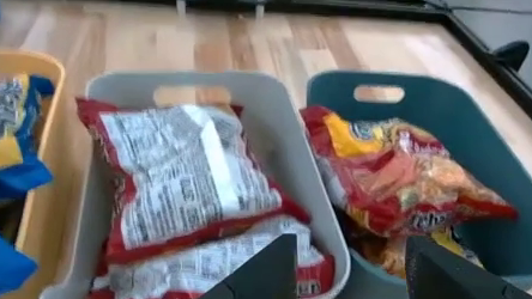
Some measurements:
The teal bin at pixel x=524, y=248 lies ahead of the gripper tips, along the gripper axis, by 5.8 in.
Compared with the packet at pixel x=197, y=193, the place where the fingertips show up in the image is lower.
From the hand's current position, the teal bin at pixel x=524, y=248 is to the right.
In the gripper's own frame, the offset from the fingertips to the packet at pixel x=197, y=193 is 3.1 in to the left, 1.0 in down and 4.3 in forward.
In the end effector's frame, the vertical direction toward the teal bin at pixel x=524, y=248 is down.
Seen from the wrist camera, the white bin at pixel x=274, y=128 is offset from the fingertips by 1.8 in to the left.
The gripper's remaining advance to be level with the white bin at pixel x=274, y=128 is 9.1 in.
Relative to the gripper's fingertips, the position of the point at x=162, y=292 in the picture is lower.
